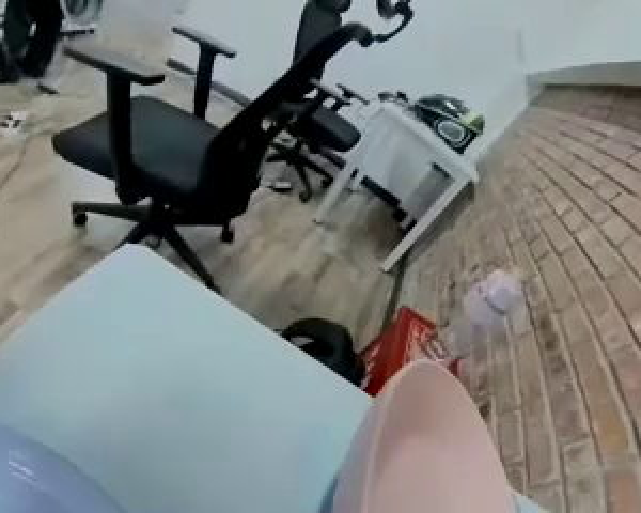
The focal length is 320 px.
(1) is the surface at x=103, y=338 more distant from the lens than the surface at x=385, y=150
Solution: no
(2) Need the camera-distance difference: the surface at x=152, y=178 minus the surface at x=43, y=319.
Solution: The gap is 67 centimeters.
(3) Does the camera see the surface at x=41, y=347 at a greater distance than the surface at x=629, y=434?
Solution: no
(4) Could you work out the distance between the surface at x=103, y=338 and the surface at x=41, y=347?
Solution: Roughly 4 centimeters.
